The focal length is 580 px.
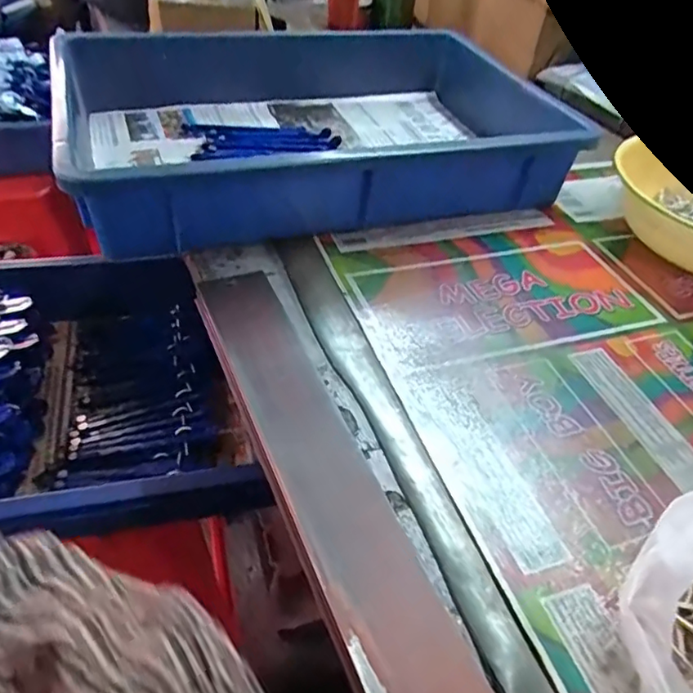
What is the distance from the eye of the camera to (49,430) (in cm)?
51.1

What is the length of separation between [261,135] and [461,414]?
371 mm

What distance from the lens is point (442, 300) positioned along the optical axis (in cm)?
42.7

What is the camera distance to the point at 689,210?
1.761ft

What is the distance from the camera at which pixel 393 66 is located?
2.332ft

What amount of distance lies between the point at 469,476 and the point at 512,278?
0.199 m

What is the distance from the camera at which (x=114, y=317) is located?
615mm

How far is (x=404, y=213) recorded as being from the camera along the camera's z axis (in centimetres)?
49.5

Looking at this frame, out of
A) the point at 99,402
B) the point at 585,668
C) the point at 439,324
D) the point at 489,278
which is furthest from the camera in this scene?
the point at 99,402

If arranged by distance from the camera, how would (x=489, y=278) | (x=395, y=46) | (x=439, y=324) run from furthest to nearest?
(x=395, y=46), (x=489, y=278), (x=439, y=324)

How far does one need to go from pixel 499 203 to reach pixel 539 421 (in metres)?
0.240

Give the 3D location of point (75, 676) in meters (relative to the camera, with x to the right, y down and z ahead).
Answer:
(-0.082, 0.099, 0.176)

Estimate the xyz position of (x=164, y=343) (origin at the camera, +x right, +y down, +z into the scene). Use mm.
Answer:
(-182, -3, 584)

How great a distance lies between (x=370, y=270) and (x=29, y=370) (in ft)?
0.978

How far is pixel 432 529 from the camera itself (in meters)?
0.291

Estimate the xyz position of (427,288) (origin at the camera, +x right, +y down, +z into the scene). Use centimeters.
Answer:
(6.1, -4.4, 43.8)

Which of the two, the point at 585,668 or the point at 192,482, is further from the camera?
the point at 192,482

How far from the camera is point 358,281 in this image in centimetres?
43.5

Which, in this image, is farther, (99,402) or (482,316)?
(99,402)

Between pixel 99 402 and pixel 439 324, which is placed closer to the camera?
pixel 439 324

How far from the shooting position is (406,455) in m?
0.324

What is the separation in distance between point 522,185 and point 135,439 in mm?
404

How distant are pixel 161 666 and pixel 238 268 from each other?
0.984 feet
